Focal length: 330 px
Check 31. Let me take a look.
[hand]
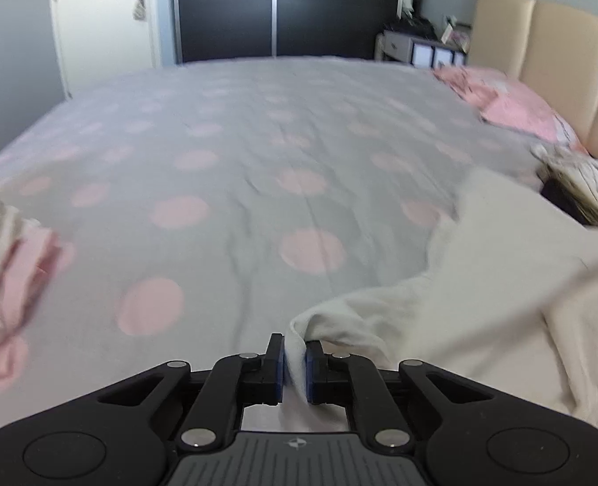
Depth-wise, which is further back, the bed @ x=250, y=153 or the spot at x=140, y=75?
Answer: the spot at x=140, y=75
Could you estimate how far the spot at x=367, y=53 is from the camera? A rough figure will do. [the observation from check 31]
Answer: 213cm
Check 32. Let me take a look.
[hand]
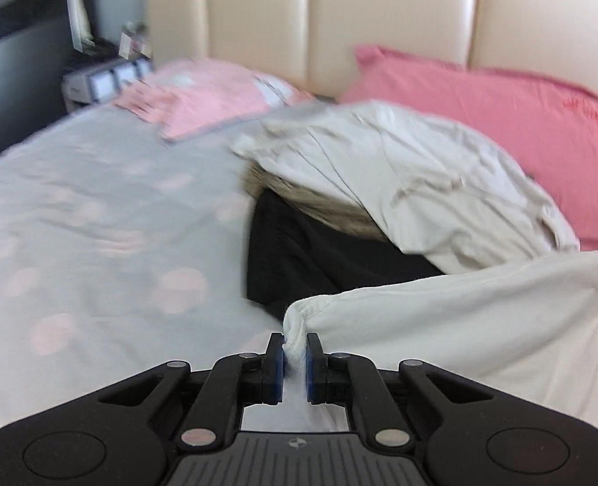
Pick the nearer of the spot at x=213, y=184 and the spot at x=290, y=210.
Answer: the spot at x=290, y=210
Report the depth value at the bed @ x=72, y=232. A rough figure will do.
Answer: 47cm
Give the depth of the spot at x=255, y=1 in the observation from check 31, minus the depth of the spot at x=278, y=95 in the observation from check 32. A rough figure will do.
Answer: 95cm
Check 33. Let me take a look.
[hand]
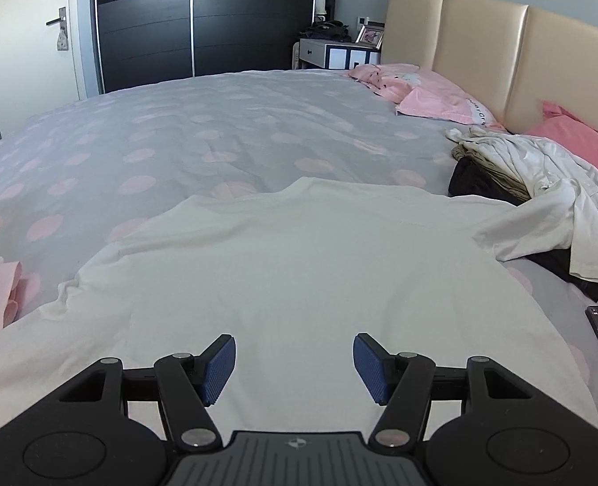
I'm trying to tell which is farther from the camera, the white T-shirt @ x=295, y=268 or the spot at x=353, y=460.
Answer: the white T-shirt @ x=295, y=268
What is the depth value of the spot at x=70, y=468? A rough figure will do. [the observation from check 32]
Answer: 4cm
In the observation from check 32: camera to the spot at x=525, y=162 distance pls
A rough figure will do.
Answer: 44cm
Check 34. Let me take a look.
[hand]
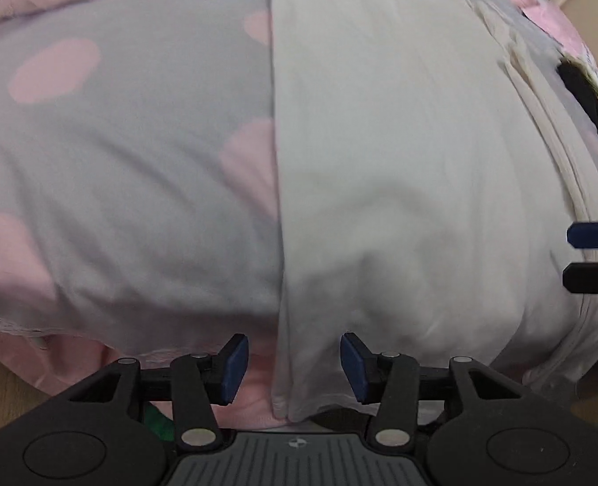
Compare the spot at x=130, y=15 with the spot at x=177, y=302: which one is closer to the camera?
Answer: the spot at x=177, y=302
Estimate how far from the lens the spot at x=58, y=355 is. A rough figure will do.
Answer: 21cm
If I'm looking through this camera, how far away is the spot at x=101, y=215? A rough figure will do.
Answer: 13cm
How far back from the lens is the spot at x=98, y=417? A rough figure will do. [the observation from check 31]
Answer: 6cm
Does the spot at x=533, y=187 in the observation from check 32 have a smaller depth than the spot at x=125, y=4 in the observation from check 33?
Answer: yes
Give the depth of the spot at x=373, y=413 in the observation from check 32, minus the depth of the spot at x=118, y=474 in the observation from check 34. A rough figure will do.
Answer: 3cm
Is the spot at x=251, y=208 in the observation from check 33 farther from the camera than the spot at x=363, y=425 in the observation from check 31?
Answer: yes
